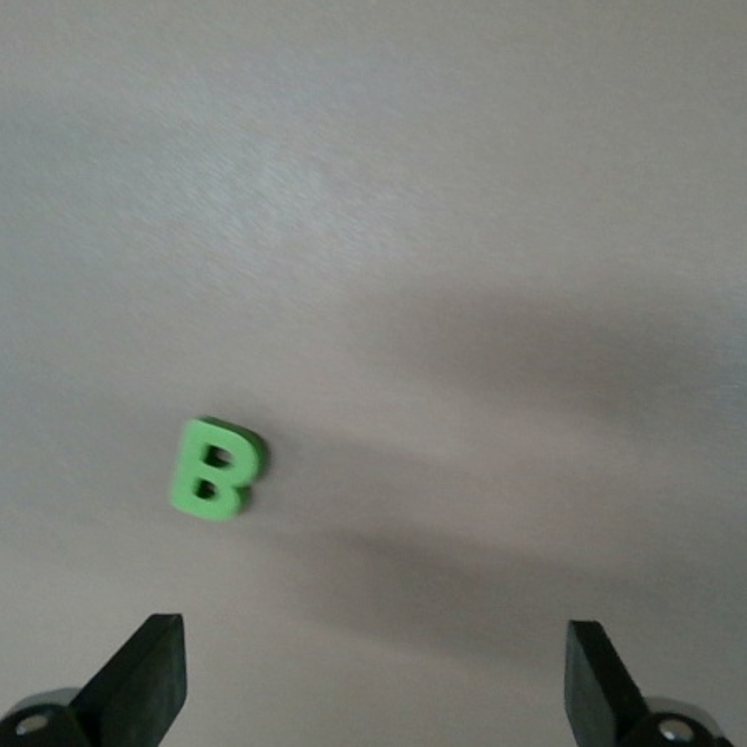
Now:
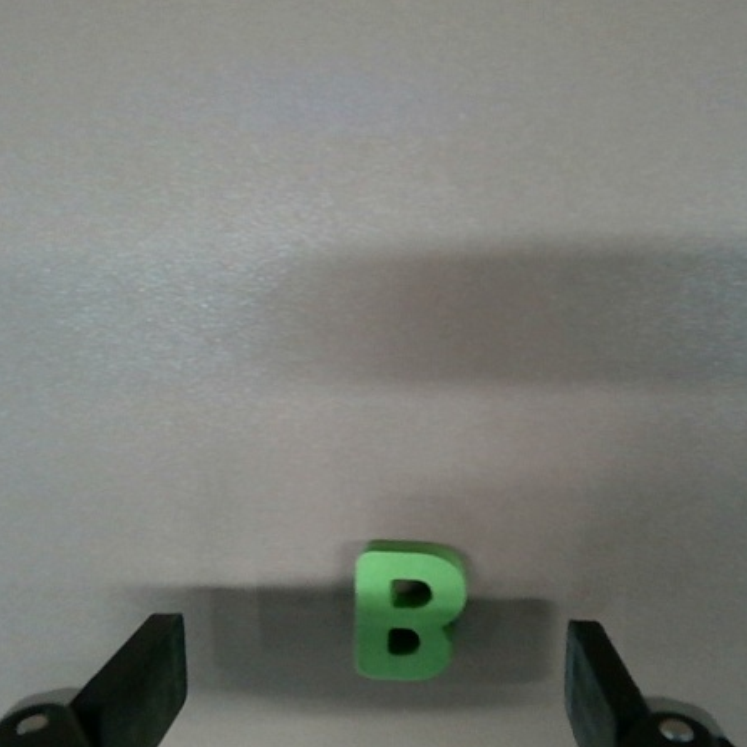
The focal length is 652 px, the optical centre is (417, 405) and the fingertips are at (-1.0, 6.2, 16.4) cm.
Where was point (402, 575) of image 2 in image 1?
[215, 442]
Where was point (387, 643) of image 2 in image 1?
[193, 487]
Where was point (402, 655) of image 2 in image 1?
[202, 499]
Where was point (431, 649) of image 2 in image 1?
[223, 500]
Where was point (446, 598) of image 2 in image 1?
[241, 468]
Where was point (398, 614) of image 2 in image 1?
[204, 468]
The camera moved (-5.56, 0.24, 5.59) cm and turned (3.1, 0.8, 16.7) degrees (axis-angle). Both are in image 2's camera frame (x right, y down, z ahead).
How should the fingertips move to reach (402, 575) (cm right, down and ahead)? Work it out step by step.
In image 1: (215, 442)
Lens distortion: small
With the camera's turn undone = (215, 442) rotated by (-3.1, -0.8, -16.7) degrees = (228, 536)
Parallax in x = 228 - 402 = -174 px
Pixels from centre = 228 - 417 = -189 px
Depth = (focal length × move right - pixels from centre × move ahead) / parallax = (652 × (-5.56) - (-189) × 5.59) / (-174) = (-3625.12 - (-1056.51)) / (-174) = -2568.61 / (-174) = 14.8 cm
Right of the camera = (x - centre x) × depth / focal length = (402 - 417) × 14.8 / 652 = -0.3 cm
Down from the camera = (y - centre y) × depth / focal length = (575 - 405) × 14.8 / 652 = 3.9 cm
From the fingertips = (right, down, depth) - fingertips = (-0.3, 3.9, 14.8) - (-1.0, 6.2, 16.4) = (0.7, -2.3, -1.6) cm
Between the fingers? no
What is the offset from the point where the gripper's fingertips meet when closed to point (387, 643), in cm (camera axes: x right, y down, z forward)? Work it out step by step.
In image 1: (193, 487)
Lens distortion: small
With the camera's turn undone = (193, 487) rotated by (-3.1, -0.8, -16.7) degrees = (219, 587)
Parallax in x = 219 - 387 = -168 px
Pixels from centre = 219 - 417 = -198 px
Depth = (focal length × move right - pixels from centre × move ahead) / parallax = (652 × (-5.56) - (-198) × 5.59) / (-168) = (-3625.12 - (-1106.82)) / (-168) = -2518.3 / (-168) = 15.0 cm
Right of the camera = (x - centre x) × depth / focal length = (387 - 417) × 15.0 / 652 = -0.7 cm
Down from the camera = (y - centre y) × depth / focal length = (643 - 405) × 15.0 / 652 = 5.5 cm
From the fingertips = (right, down, depth) - fingertips = (-0.7, 5.5, 15.0) - (-1.0, 6.2, 16.4) = (0.3, -0.7, -1.4) cm
Between the fingers? yes
